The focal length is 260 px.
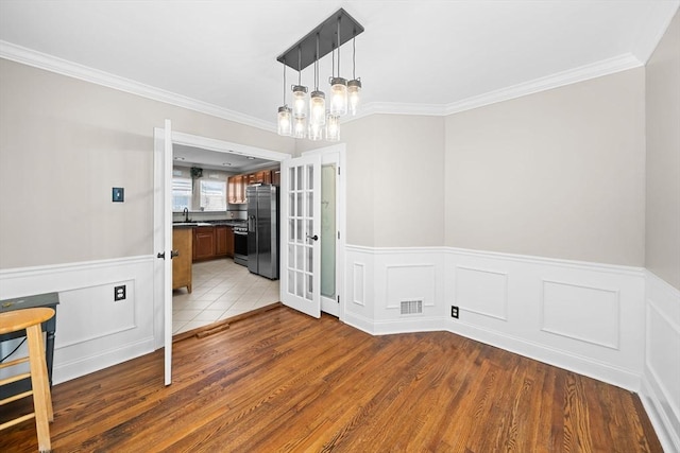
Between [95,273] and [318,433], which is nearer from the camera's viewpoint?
[318,433]

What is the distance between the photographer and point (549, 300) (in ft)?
7.55

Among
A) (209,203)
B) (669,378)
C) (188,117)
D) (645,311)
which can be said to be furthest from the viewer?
(209,203)

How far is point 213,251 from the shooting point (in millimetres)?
6633

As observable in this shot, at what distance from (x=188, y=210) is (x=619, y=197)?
7.73m

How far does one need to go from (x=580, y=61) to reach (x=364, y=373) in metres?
2.97

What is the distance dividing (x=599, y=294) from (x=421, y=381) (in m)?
1.57

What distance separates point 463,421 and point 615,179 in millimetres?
2101

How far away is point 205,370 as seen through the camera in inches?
85.3

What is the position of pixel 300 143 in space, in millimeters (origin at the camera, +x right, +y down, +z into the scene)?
(-548, -1140, 3629)

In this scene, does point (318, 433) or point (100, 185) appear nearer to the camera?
point (318, 433)

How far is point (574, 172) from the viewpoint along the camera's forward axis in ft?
7.14

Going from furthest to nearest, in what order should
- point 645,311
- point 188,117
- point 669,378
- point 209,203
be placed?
point 209,203 > point 188,117 > point 645,311 > point 669,378

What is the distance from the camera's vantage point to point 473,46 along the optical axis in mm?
1849

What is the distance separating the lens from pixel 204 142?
2.79m

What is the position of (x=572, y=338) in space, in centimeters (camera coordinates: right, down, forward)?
(193, 94, 219)

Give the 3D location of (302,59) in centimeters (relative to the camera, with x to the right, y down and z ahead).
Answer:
(-28, -124, 196)

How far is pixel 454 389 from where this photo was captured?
195cm

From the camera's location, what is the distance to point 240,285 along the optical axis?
4.54 metres

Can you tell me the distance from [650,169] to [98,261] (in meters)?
4.22

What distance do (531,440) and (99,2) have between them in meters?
3.49

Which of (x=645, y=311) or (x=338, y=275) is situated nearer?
(x=645, y=311)

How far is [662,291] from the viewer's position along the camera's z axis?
1.62 meters
